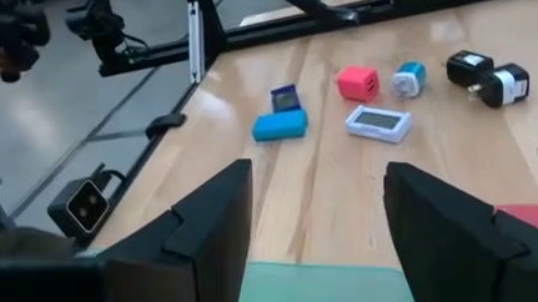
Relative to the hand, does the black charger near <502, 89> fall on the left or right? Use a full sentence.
The side of the gripper that the black charger near <502, 89> is on is the right.

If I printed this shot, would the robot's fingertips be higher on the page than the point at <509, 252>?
Yes.

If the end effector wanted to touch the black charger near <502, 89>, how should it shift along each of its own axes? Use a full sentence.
The hand-frame displacement from the fingertips to the black charger near <502, 89> is 0.210 m right, 0.068 m down and 0.278 m forward.

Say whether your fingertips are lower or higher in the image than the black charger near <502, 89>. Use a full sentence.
In the image, the fingertips appear lower than the black charger near <502, 89>.

